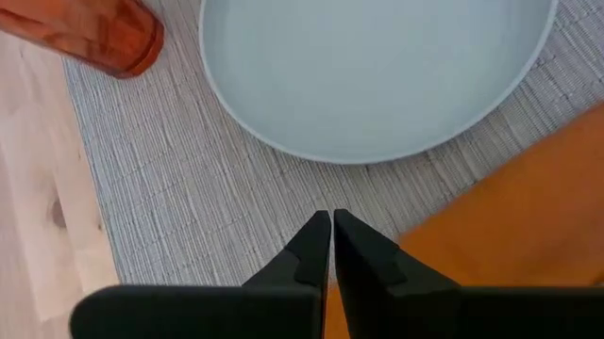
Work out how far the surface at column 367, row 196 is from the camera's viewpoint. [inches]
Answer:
7.2 inches
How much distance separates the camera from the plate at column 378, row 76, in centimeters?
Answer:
18.9 centimeters
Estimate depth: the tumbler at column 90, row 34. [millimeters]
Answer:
193 millimeters
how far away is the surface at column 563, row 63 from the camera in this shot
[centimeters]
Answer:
16.7 centimeters
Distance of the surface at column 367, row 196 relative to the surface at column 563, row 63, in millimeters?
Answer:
130 millimeters
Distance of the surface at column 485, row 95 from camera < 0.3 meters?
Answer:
Yes
